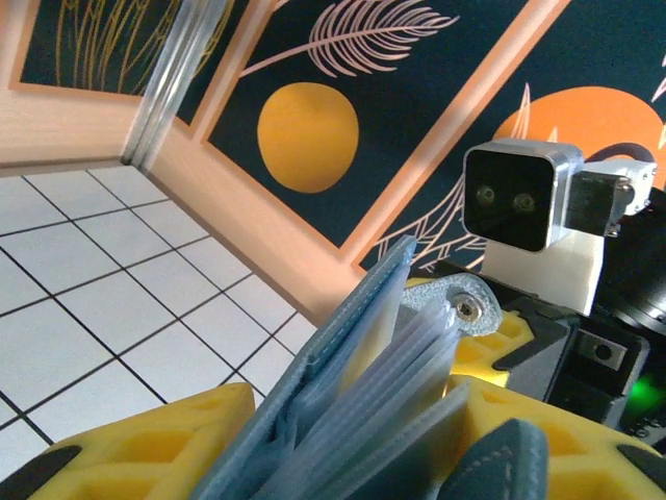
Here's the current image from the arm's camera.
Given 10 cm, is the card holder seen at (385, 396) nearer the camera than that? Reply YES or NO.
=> YES
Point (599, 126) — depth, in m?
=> 0.535
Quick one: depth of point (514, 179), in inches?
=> 6.7
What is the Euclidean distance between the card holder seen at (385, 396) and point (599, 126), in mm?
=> 603
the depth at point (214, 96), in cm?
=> 71.2
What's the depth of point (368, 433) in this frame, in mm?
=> 70
